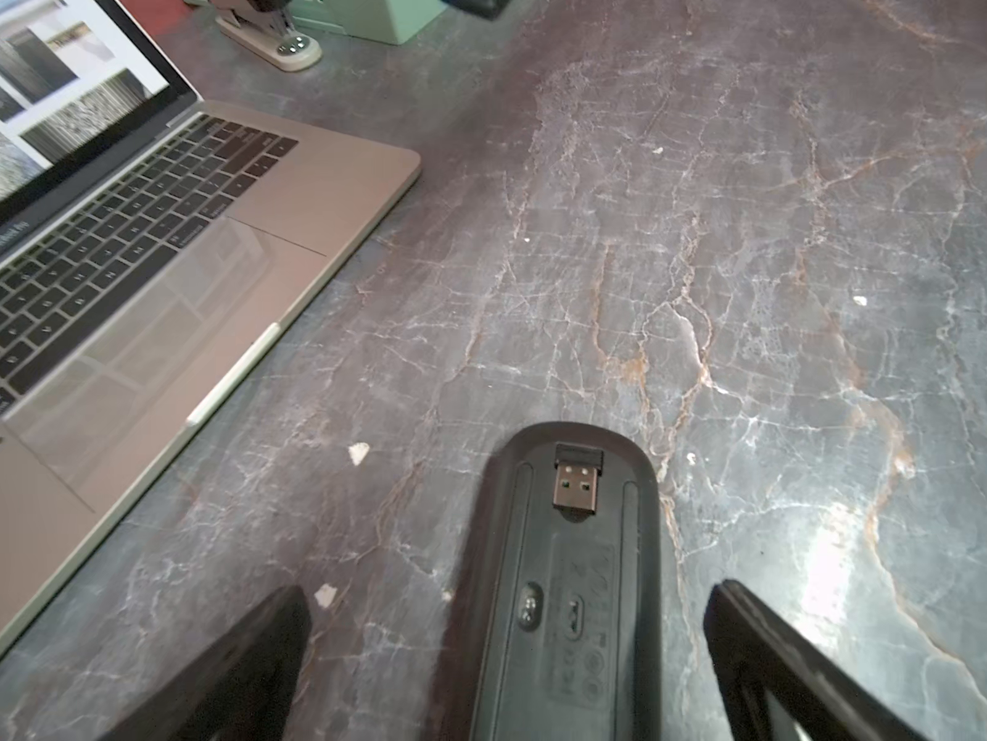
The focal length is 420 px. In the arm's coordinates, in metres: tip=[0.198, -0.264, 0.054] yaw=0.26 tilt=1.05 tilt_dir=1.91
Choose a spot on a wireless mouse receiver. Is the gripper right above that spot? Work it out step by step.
Wireless mouse receiver: at (577, 479)
Where the gripper would land: (517, 609)
Gap right in the picture: about 0.019 m
Gap up in the picture: about 0.032 m
Picture right, in the arm's axes = (cos(yaw), sin(yaw)) = (cos(0.26), sin(0.26)) = (0.966, 0.257)
Picture up, in the arm's axes = (-sin(yaw), cos(yaw)) = (-0.257, 0.966)
Move = gap right * picture right + gap up * picture up = 0.019 * (0.966, 0.257) + 0.032 * (-0.257, 0.966) = (0.010, 0.036) m
Goal = tip + move = (0.198, -0.264) + (0.010, 0.036) = (0.208, -0.228) m
Distance to move = sqrt(0.010^2 + 0.036^2) = 0.037 m
Lined up (within 0.02 m)? 0.037 >= 0.02, so no
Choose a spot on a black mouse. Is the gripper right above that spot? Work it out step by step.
Black mouse: at (567, 630)
Where the gripper would land: (517, 609)
Gap right in the picture: about 0.013 m
Gap up in the picture: about -0.005 m
Picture right, in the arm's axes = (cos(yaw), sin(yaw)) = (cos(0.26), sin(0.26)) = (0.966, 0.257)
Picture up, in the arm's axes = (-sin(yaw), cos(yaw)) = (-0.257, 0.966)
Move = gap right * picture right + gap up * picture up = 0.013 * (0.966, 0.257) + (-0.005) * (-0.257, 0.966) = (0.014, -0.001) m
Goal = tip + move = (0.198, -0.264) + (0.014, -0.001) = (0.212, -0.265) m
Distance to move = sqrt(0.014^2 + (-0.001)^2) = 0.014 m
Lined up (within 0.02 m)? 0.014 < 0.02, so yes
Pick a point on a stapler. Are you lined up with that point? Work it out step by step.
Stapler: at (278, 39)
Where the gripper would land: (517, 609)
Gap right in the picture: about -0.198 m
Gap up in the picture: about 0.396 m
Picture right, in the arm's axes = (cos(yaw), sin(yaw)) = (cos(0.26), sin(0.26)) = (0.966, 0.257)
Picture up, in the arm's axes = (-sin(yaw), cos(yaw)) = (-0.257, 0.966)
Move = gap right * picture right + gap up * picture up = -0.198 * (0.966, 0.257) + 0.396 * (-0.257, 0.966) = (-0.293, 0.332) m
Goal = tip + move = (0.198, -0.264) + (-0.293, 0.332) = (-0.095, 0.068) m
Distance to move = sqrt((-0.293)^2 + 0.332^2) = 0.443 m
Lined up (within 0.02 m)? 0.443 >= 0.02, so no
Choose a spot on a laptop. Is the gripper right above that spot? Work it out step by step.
Laptop: at (111, 333)
Where the gripper would land: (517, 609)
Gap right in the picture: about -0.206 m
Gap up in the picture: about 0.117 m
Picture right, in the arm's axes = (cos(yaw), sin(yaw)) = (cos(0.26), sin(0.26)) = (0.966, 0.257)
Picture up, in the arm's axes = (-sin(yaw), cos(yaw)) = (-0.257, 0.966)
Move = gap right * picture right + gap up * picture up = -0.206 * (0.966, 0.257) + 0.117 * (-0.257, 0.966) = (-0.229, 0.060) m
Goal = tip + move = (0.198, -0.264) + (-0.229, 0.060) = (-0.031, -0.204) m
Distance to move = sqrt((-0.229)^2 + 0.060^2) = 0.237 m
Lined up (within 0.02 m)? 0.237 >= 0.02, so no
